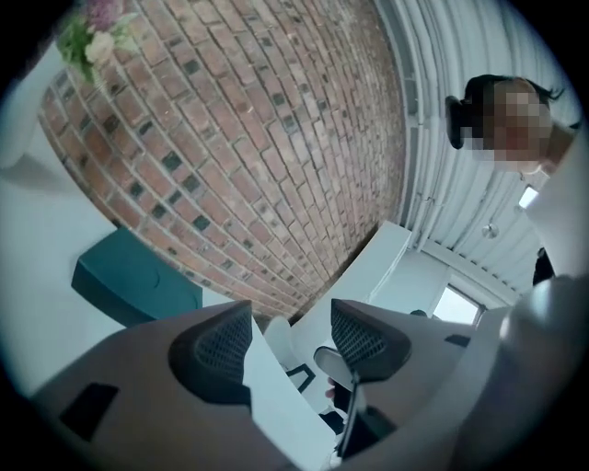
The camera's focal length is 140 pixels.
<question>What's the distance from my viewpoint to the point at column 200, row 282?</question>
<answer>45.2 cm</answer>
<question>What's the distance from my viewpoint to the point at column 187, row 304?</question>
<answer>23.0 cm</answer>
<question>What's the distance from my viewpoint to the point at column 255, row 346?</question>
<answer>39.4 cm</answer>
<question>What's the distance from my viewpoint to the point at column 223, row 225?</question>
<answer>42.7 cm</answer>
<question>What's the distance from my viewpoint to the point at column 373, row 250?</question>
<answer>107.0 cm</answer>
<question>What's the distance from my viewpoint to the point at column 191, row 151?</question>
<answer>28.5 cm</answer>
